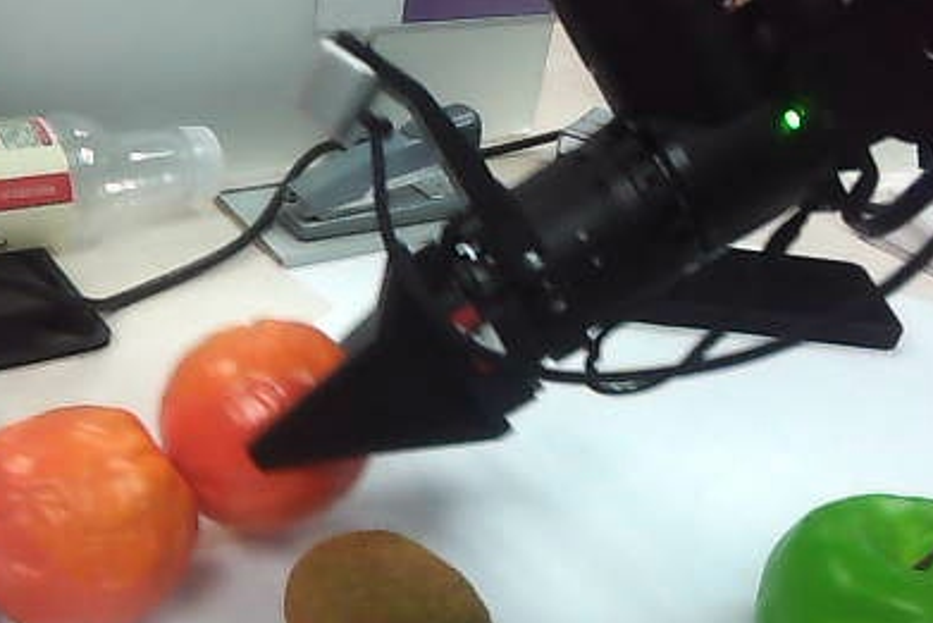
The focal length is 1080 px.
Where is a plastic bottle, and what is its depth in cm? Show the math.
Location: (39, 180)
Edges: (14, 117), (27, 247)
Span in the image = √((27 − 14)² + (247 − 117)²) = 131 px
True span ≈ 6.2 cm
Distance = focal length × true span / span in the image = 1080 × 6.2 / 131 = 51.1 cm
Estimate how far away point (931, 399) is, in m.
0.538
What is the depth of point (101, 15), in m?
0.566
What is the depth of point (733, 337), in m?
0.569
